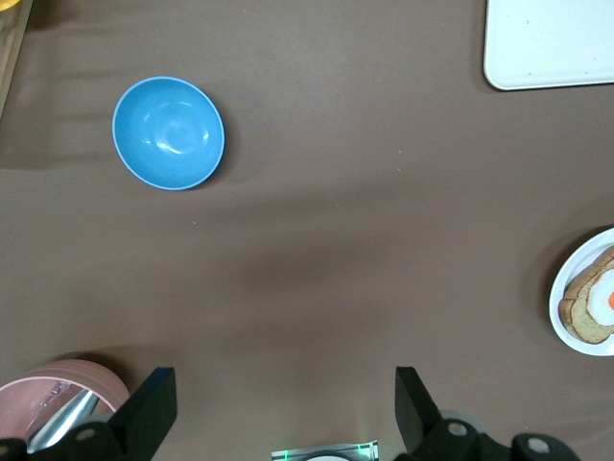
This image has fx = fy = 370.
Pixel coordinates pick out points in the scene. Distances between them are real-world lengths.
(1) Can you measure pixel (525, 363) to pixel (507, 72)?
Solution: 47.4 cm or so.
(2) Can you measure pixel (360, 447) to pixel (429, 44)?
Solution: 66.6 cm or so.
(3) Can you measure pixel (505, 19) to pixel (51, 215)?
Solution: 67.7 cm or so.
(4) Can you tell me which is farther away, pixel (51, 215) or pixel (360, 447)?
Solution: I think pixel (360, 447).
